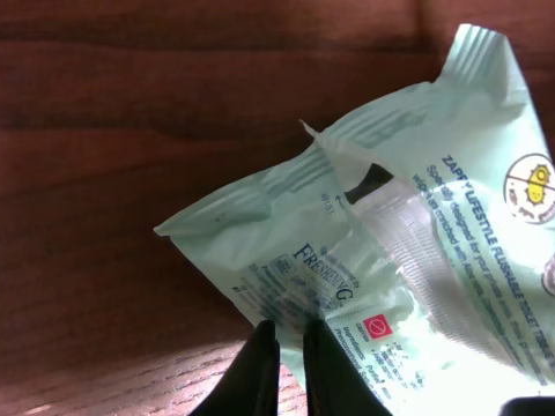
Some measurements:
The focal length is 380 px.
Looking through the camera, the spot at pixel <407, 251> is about eight centimetres away.
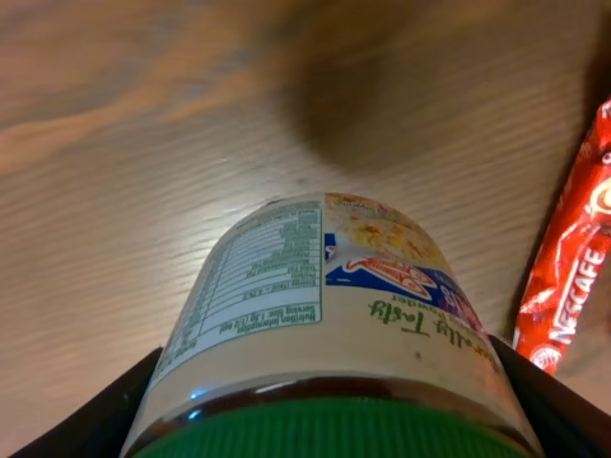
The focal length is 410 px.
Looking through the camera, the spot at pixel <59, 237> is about nineteen centimetres away.
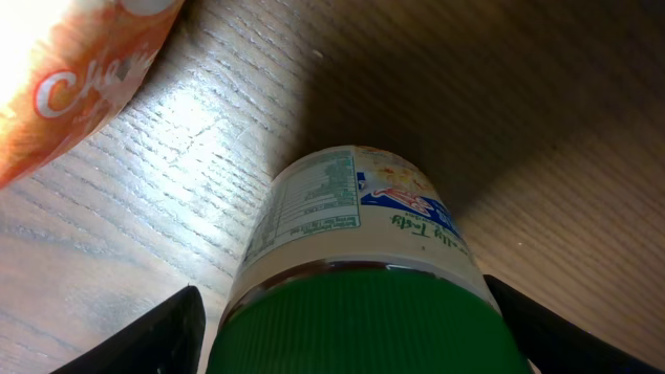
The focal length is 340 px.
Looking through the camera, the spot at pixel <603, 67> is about ten centimetres away.
